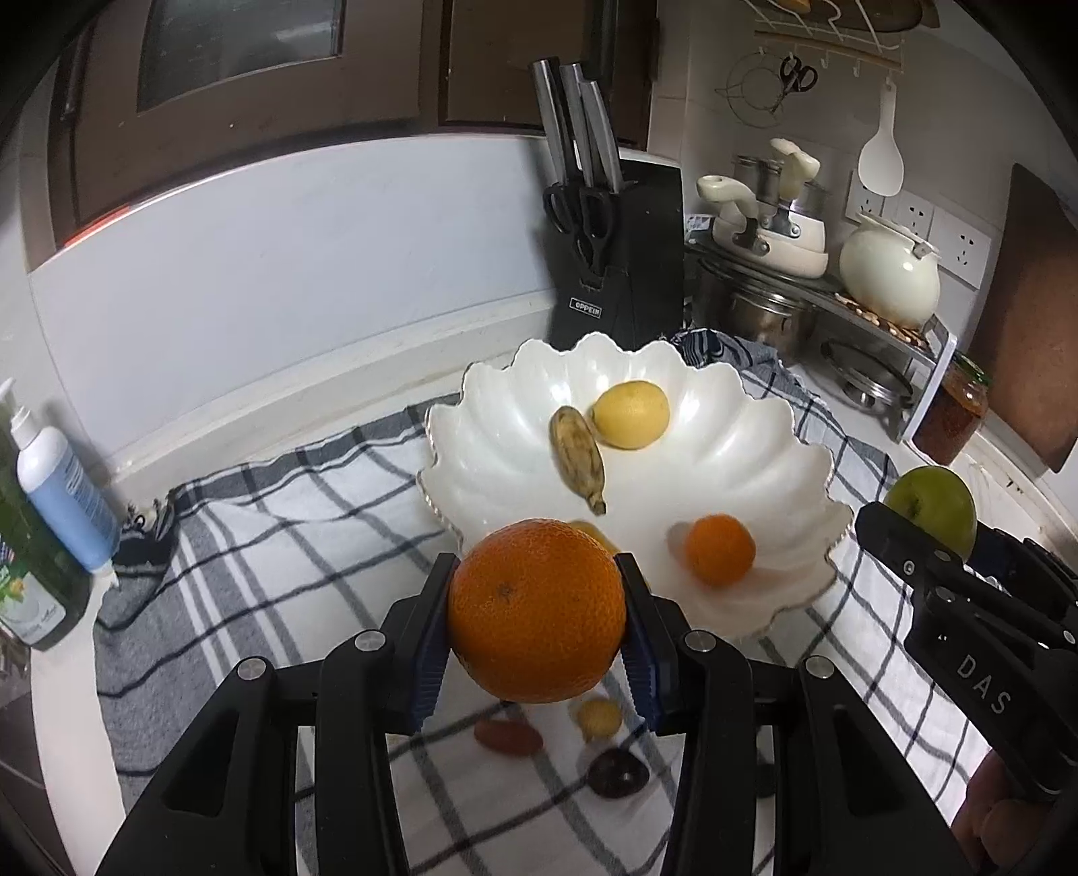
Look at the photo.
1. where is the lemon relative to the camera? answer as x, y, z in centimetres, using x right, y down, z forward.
7.5, -3.4, 31.1
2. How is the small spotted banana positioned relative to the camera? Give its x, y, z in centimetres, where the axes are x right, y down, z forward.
3.1, -0.1, 29.5
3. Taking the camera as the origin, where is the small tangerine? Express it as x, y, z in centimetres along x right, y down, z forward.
10.8, 5.3, 22.0
